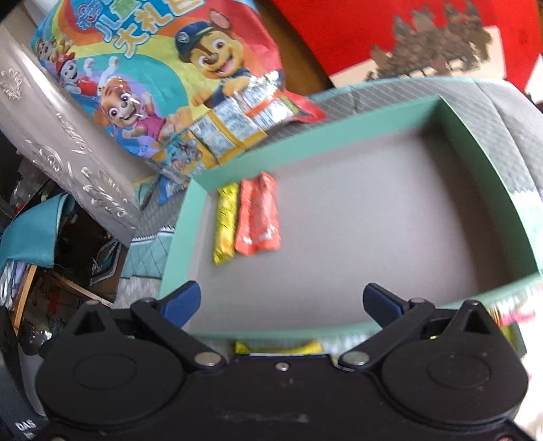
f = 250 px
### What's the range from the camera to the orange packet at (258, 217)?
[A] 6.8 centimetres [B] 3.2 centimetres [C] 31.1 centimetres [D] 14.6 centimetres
C

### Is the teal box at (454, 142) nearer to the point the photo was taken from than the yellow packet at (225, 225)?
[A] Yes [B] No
A

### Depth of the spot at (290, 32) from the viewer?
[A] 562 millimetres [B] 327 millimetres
B

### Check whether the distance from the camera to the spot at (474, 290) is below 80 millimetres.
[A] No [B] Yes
A

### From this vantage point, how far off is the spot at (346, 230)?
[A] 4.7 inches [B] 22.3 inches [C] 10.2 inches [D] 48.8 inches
C

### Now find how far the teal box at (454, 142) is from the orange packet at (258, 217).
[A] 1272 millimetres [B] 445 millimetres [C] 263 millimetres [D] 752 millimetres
C

